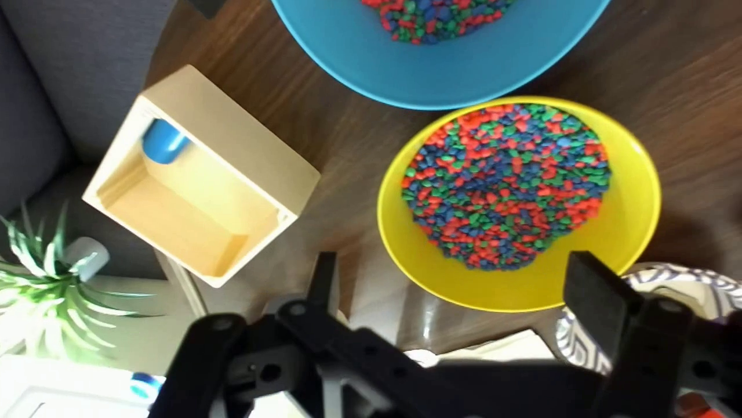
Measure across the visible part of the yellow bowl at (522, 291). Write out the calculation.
Real size ≈ 17.5 cm
Edges: (384, 243), (654, 166)
Size in pixels = sqrt((654 - 384)^2 + (243 - 166)^2) = 281 px
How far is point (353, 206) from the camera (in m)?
0.392
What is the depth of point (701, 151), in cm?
29.8
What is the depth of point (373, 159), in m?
0.357
